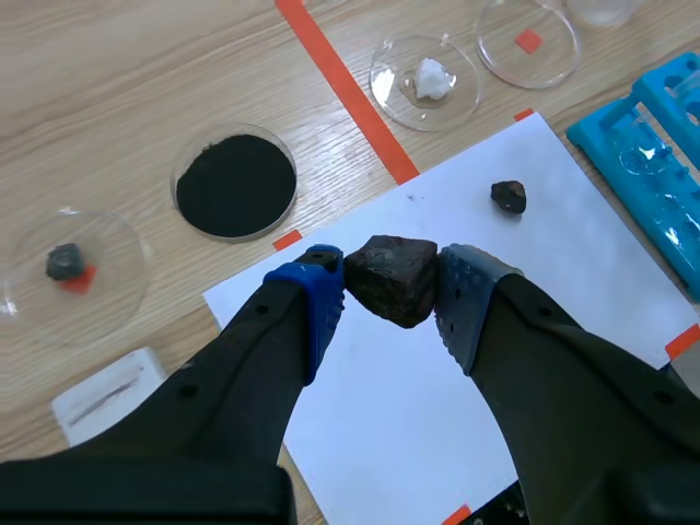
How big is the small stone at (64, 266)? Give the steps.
Real span: about 2.1 cm
Opposite edges: (60, 246), (68, 279)
Apparent span = sqrt((68 - 60)^2 + (279 - 246)^2) = 34 px
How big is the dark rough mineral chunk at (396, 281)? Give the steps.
Real span: about 3.0 cm
Opposite edges: (344, 277), (436, 284)
Apparent span = sqrt((436 - 344)^2 + (284 - 277)^2) = 92 px
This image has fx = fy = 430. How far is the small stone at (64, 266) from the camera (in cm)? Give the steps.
Distance = focal length * real span / apparent span = 430 * 2.1 / 34 = 26.6 cm
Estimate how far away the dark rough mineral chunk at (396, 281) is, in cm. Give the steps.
Distance = focal length * real span / apparent span = 430 * 3.0 / 92 = 14.0 cm
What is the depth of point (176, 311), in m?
0.283
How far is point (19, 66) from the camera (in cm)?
32.2
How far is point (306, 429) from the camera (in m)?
0.270
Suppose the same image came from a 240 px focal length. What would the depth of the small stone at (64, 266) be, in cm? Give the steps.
Distance = focal length * real span / apparent span = 240 * 2.1 / 34 = 14.8 cm
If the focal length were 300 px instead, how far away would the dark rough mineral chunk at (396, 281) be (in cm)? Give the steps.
Distance = focal length * real span / apparent span = 300 * 3.0 / 92 = 9.8 cm
